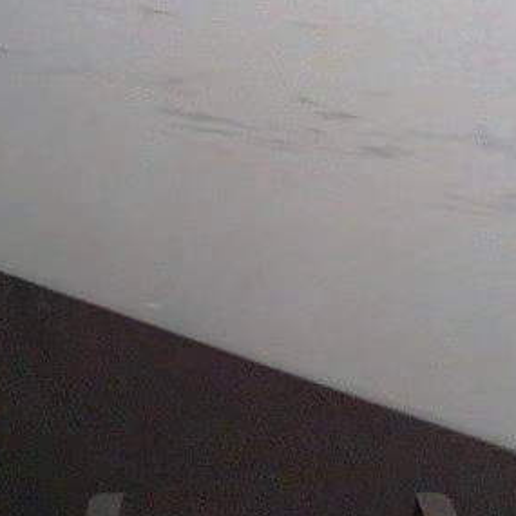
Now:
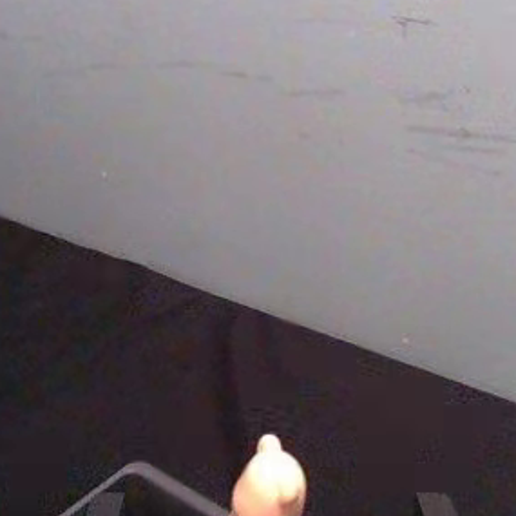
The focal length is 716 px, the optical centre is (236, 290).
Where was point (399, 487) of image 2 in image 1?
[132, 430]
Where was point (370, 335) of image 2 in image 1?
[124, 302]
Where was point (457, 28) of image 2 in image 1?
[191, 20]
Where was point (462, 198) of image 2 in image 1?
[199, 174]
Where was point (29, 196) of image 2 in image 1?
out of view
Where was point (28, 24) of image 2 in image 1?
out of view
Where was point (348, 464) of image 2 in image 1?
[88, 411]
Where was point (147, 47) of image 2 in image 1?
out of view
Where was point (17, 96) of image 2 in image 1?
out of view
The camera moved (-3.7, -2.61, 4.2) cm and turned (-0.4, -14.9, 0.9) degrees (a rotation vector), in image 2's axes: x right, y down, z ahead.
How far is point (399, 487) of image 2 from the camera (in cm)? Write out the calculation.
Match in image 1: (132, 430)
Lens distortion: small
Without the rotation = (132, 430) rotated by (0.4, 14.9, -0.9) degrees = (321, 424)
Shift in x = 321 - 399 = -78 px
Pixels from centre = 321 - 236 = 85 px
Depth = (focal length * move right - pixels from centre * move ahead) / shift = (716 * (-3.7) - 85 * 4.2) / (-78) = (-2649.2 - 357) / (-78) = -3006.2 / (-78) = 38.5 cm
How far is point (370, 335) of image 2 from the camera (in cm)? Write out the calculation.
Match in image 1: (124, 302)
Lens distortion: small
Without the rotation = (124, 302) rotated by (0.4, 14.9, -0.9) degrees = (312, 297)
Shift in x = 312 - 370 = -58 px
Pixels from centre = 312 - 236 = 76 px
Depth = (focal length * move right - pixels from centre * move ahead) / shift = (716 * (-3.7) - 76 * 4.2) / (-58) = (-2649.2 - 319.2) / (-58) = -2968.4 / (-58) = 51.2 cm
